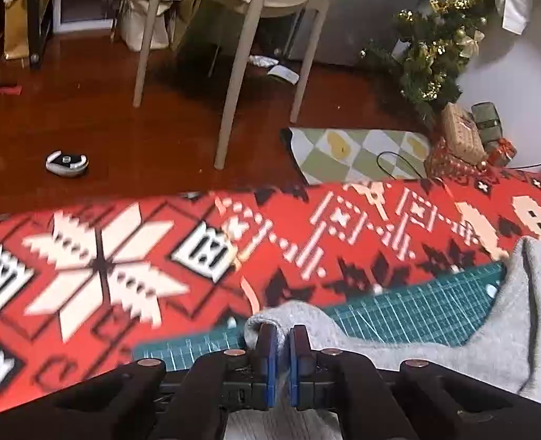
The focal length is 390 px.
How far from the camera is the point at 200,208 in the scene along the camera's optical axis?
252 millimetres

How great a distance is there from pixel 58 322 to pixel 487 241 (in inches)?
13.34

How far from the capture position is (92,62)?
1.21m

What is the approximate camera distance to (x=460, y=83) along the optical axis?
4.580 feet

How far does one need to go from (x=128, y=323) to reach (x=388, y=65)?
1.48m

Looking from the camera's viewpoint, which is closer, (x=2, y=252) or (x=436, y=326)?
(x=2, y=252)

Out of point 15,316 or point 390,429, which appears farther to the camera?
point 15,316

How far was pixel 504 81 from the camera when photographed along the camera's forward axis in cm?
120.4

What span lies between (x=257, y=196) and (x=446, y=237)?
16.2 centimetres

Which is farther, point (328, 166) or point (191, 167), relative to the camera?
point (328, 166)

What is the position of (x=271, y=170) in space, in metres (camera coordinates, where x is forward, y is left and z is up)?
(1.065, -0.001, 0.134)

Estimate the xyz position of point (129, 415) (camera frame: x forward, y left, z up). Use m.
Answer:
(0.069, 0.029, -0.039)

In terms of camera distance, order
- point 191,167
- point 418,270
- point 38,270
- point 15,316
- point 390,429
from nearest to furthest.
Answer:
point 390,429 < point 15,316 < point 38,270 < point 418,270 < point 191,167

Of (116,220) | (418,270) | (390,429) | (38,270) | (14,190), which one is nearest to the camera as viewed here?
(390,429)

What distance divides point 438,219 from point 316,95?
45.69 inches

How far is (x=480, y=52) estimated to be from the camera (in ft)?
4.17

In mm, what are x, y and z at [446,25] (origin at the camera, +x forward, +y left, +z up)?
(1208, -634, 727)

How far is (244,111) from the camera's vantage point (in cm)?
120.9

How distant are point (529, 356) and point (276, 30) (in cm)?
145.1

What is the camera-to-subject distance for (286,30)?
1385 mm

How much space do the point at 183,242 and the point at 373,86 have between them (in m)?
1.54

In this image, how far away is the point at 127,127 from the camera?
1037mm

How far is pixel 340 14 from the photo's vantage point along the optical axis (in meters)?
1.36
